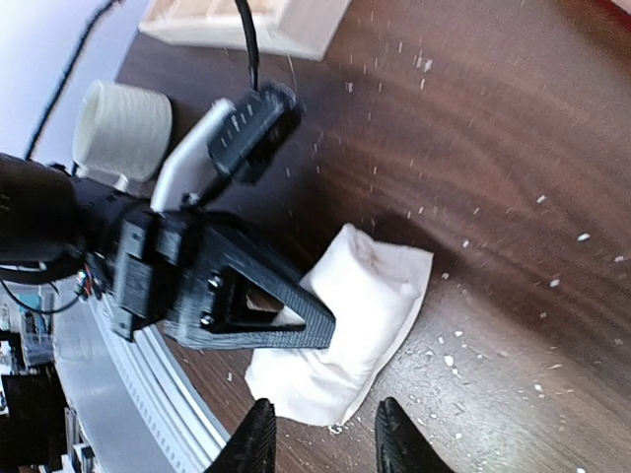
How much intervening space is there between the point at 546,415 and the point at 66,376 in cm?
91.0

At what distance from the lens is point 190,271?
154 millimetres

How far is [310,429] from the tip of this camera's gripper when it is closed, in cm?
13.5

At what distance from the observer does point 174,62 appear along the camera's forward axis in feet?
1.12

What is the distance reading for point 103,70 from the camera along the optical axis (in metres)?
0.46

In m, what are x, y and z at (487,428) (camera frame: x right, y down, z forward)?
(0.088, 0.101, 0.140)

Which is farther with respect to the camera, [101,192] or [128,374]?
[128,374]

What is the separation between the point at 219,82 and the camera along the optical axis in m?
0.28

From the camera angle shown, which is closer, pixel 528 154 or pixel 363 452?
pixel 528 154

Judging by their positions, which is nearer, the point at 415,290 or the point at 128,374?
the point at 415,290

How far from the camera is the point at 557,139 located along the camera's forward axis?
5.14 inches

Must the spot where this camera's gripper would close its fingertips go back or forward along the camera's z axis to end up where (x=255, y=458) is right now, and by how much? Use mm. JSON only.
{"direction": "back", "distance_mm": 26}

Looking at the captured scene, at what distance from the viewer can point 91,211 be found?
0.17 metres

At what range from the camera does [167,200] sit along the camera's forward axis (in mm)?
155

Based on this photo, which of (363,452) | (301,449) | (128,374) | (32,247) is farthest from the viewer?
(128,374)

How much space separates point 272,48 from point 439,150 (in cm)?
15.5

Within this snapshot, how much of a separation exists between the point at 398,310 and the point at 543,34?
16.7 centimetres

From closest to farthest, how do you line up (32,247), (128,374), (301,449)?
(32,247) → (301,449) → (128,374)

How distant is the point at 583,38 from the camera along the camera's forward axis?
118 millimetres

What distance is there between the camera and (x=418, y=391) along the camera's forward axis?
16.4 centimetres

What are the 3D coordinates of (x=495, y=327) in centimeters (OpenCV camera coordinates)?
(8.6, 4.6, 14.5)

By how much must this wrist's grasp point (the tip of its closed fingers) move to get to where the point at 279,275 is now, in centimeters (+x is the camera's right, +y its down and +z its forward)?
(-2.0, -3.6, 6.0)

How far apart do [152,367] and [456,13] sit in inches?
16.69

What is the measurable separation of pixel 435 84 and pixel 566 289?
0.13 m

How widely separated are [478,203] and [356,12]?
0.520 ft

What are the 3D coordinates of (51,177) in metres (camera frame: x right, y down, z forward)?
(-0.150, -0.032, 0.144)

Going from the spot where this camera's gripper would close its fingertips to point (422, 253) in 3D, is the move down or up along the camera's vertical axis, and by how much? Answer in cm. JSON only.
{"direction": "up", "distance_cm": 4.6}
